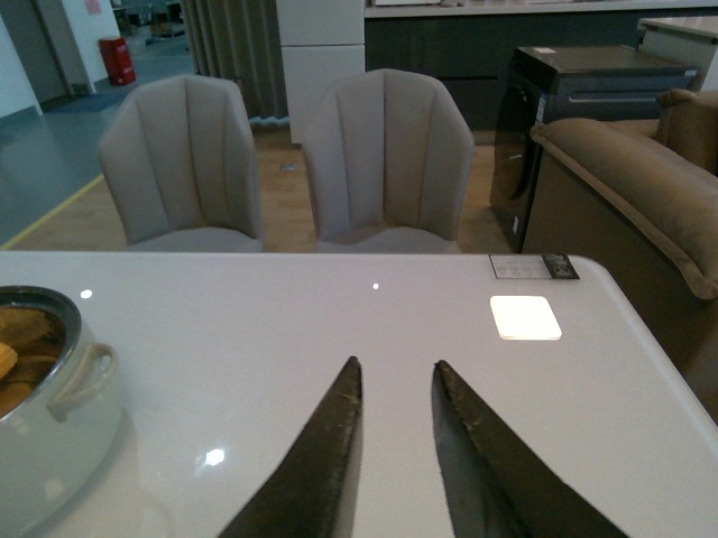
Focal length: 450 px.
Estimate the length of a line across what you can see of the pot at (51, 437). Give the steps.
Physical span ~ 20.3 cm
Edge pixels: (61, 293), (61, 507)
Apparent span = 507 - 293 = 214 px
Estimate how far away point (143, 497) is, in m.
0.431
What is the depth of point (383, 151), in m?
1.308
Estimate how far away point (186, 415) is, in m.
0.515
